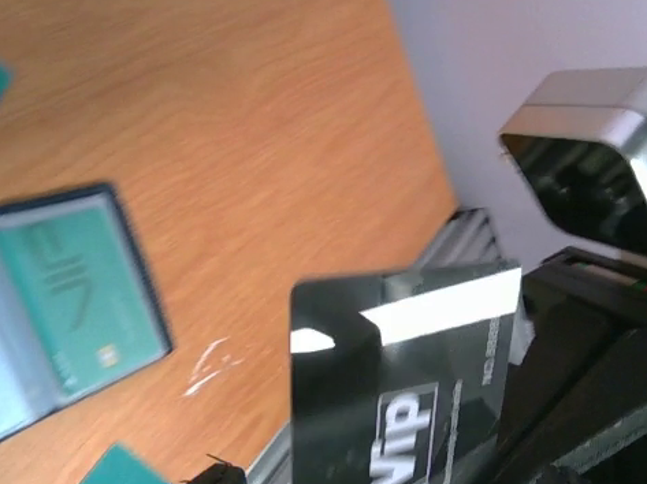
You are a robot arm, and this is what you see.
From this photo, how wide is the teal card seen at (70,267) in millimeters?
Answer:
57 mm
How long is the teal card seen at (70,267) in millimeters?
Answer:
88 mm
Distance of the card holder seen at (58,315) from the lens in millimeters?
Answer:
264 mm
